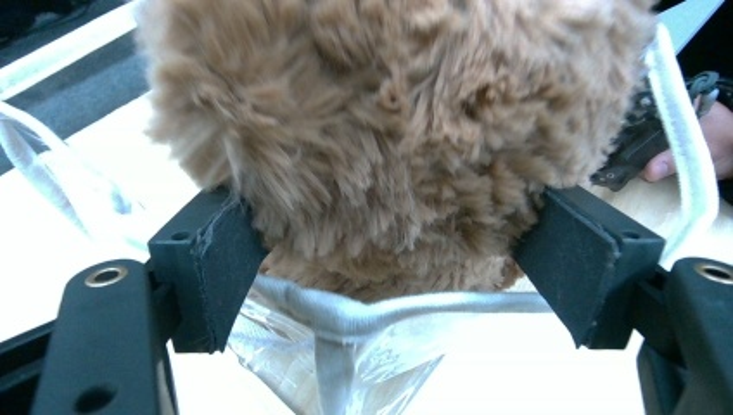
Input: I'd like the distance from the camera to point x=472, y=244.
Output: Seen from the camera, point x=472, y=244 lies at a depth of 10.0 cm.
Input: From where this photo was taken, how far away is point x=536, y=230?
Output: From where the picture was taken, point x=536, y=230 is about 9.6 cm away.
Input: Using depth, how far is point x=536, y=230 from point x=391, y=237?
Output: Straight-line distance, point x=536, y=230 to point x=391, y=237: 3.7 cm.
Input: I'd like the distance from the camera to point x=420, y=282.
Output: As far as I can tell, point x=420, y=282 is 10.5 cm from the camera.
